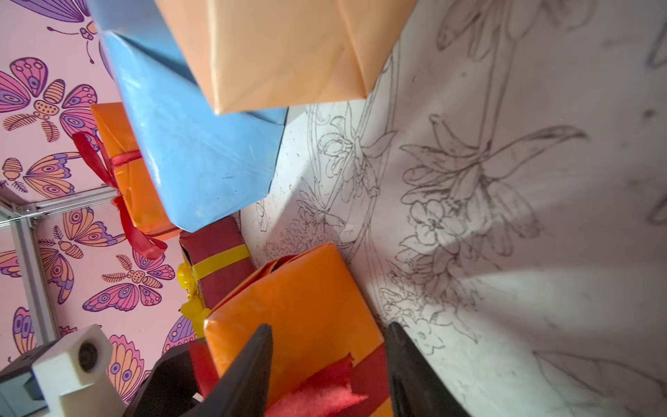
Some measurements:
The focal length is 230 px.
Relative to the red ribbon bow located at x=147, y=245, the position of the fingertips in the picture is lower.
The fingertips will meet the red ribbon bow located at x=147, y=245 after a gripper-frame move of 23 cm left, 9 cm down and 18 cm forward.
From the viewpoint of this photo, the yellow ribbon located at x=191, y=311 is 32 cm away.
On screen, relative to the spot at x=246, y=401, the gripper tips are higher.
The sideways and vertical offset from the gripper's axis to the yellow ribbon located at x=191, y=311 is 19 cm left and 18 cm down.
